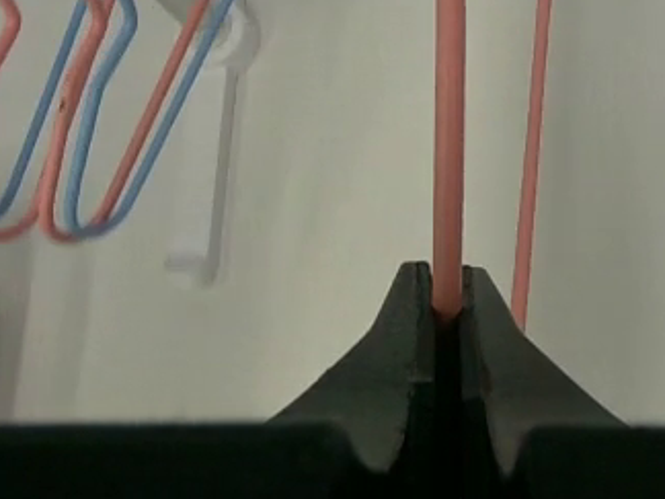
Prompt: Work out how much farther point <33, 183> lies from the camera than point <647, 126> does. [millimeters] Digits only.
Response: 131

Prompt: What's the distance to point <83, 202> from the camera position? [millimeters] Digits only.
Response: 622

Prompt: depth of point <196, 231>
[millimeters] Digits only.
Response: 569

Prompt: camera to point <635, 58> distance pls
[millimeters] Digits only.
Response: 518

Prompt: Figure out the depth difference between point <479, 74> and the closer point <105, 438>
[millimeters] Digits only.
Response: 512

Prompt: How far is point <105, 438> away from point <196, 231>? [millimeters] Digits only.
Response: 539

